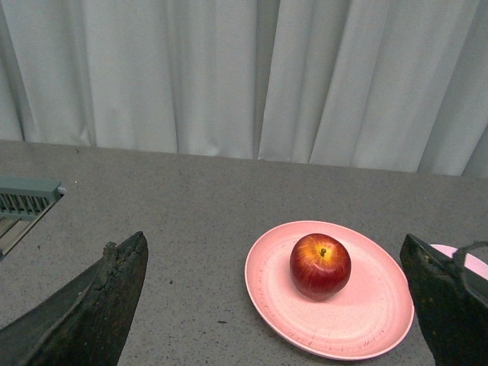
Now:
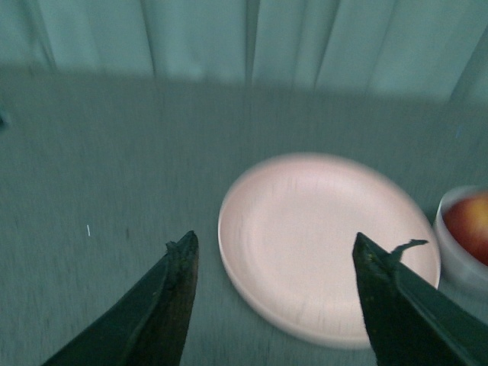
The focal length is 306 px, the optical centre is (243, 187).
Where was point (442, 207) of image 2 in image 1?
hidden
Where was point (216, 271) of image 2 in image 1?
[245, 310]
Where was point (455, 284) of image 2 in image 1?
hidden
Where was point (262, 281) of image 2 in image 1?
[281, 317]
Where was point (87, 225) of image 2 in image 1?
hidden
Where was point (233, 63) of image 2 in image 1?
[243, 146]
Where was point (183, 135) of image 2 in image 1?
[207, 204]
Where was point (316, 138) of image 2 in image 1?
[313, 205]
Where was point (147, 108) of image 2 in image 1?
[175, 183]
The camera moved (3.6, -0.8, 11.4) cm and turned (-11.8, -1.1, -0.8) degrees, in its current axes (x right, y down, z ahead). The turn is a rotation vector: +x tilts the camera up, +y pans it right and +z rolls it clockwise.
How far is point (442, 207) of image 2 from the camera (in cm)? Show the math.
Same point in image 1: hidden, so can't triangulate
Estimated depth ≈ 32.8 cm
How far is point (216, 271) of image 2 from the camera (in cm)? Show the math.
Same point in image 1: (245, 310)
Lens distortion: small
Without the rotation = (245, 310) rotated by (11.8, 1.1, 0.8) degrees = (249, 242)
Parallax in x = 249 - 216 = 33 px
Pixels from centre = 249 - 243 = 6 px
Depth = (focal length × move right - pixels from centre × move ahead) / parallax = (306 × 3.6 - 6 × 11.4) / 33 = (1101.6 - 68.4) / 33 = 1033.2 / 33 = 31.3 cm
